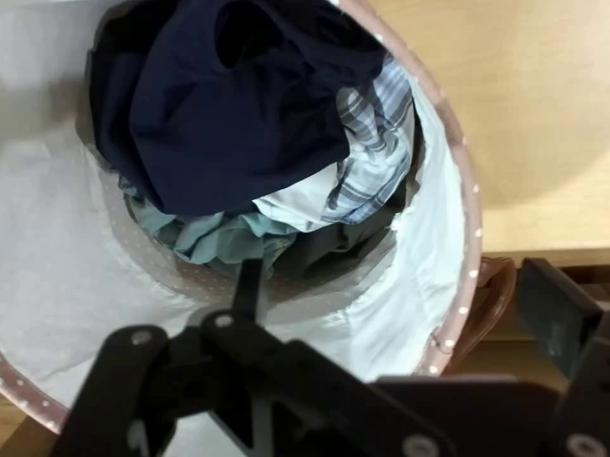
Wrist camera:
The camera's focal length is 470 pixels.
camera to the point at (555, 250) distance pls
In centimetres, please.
Around 73.7 cm.

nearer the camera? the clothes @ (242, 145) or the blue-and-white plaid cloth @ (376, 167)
The clothes, I think.

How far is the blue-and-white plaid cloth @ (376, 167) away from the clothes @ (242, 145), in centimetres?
Best guess: 12.2 cm.

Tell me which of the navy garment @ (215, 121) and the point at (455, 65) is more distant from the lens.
I think the point at (455, 65).

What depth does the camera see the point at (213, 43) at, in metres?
The depth is 0.272 m.

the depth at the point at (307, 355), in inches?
Its depth is about 3.7 in.

